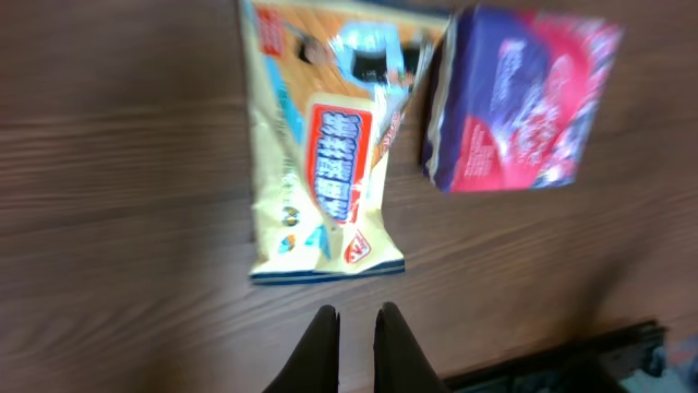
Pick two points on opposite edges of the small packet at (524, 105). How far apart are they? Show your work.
Real size ~ 12.2 cm
Endpoints: (431, 94), (593, 114)
Size in pixels = sqrt((593 - 431)**2 + (114 - 94)**2) = 163 px
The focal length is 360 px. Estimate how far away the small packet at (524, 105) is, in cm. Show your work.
Depth = focal length * real size / size in pixels = 360 * 12.2 / 163 = 26.9 cm
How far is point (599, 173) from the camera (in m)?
0.365
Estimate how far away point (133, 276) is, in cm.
29.5
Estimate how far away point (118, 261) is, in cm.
28.7
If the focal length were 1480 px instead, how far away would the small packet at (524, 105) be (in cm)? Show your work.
Depth = focal length * real size / size in pixels = 1480 * 12.2 / 163 = 110.8 cm
